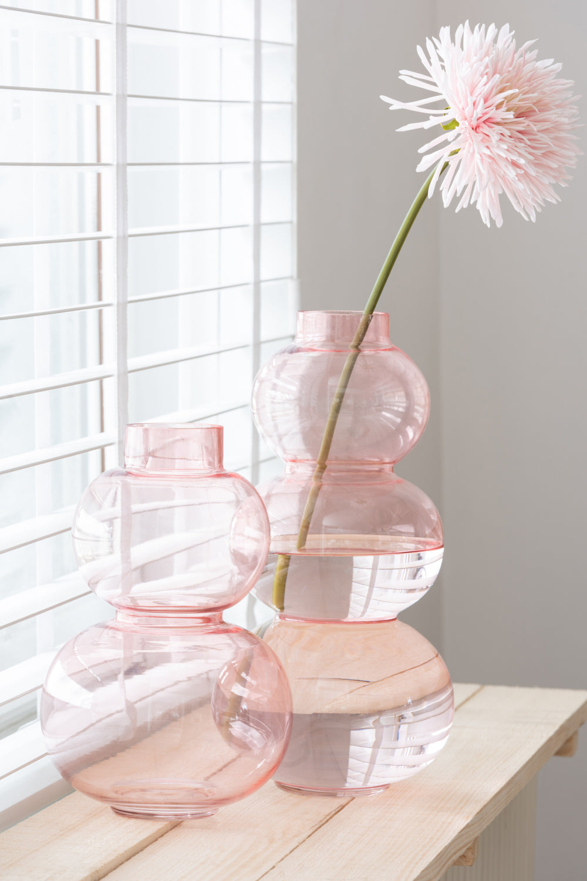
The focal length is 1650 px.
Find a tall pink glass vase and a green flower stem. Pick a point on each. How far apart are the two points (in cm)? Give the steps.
Tall pink glass vase: at (351, 558), depth ~ 117.4 cm
Green flower stem: at (343, 387), depth ~ 118.2 cm
Difference across the image ~ 12.2 cm
Depth difference = 118.2 - 117.4 = 0.8 cm
Straight-line distance = sqrt(difference across the image**2 + depth difference**2) = sqrt(12.2**2 + 0.8**2) = 12.2 cm
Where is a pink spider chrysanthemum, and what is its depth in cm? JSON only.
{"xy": [493, 120], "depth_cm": 112.1}
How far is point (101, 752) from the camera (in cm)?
108.7
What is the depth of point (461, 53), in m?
1.133
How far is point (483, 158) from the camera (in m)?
1.129
